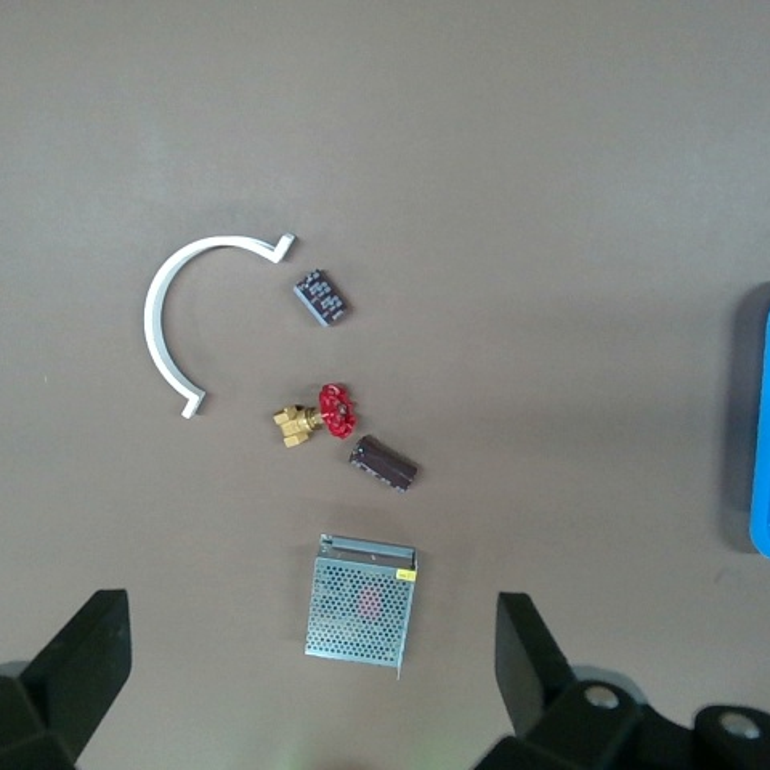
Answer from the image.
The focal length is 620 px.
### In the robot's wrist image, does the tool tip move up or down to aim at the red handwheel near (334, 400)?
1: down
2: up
2: up

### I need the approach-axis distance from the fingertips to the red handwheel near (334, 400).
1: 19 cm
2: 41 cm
2: 41 cm

